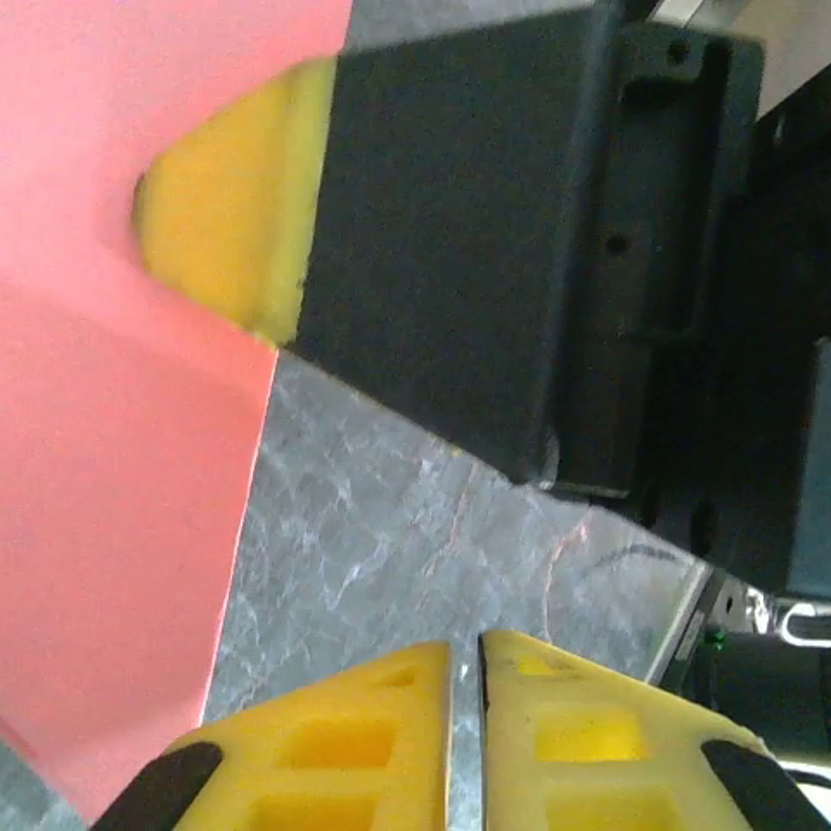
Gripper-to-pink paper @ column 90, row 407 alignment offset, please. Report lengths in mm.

61 to the left and 26 up

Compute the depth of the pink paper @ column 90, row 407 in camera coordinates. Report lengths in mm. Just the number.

108

